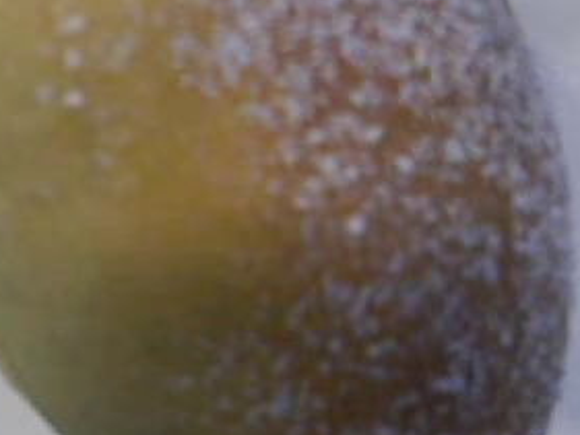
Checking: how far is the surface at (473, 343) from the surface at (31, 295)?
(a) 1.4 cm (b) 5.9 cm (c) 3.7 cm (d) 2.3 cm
c
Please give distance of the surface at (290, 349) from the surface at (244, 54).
2.3 cm
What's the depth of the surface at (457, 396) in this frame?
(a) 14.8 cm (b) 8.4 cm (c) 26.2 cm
b
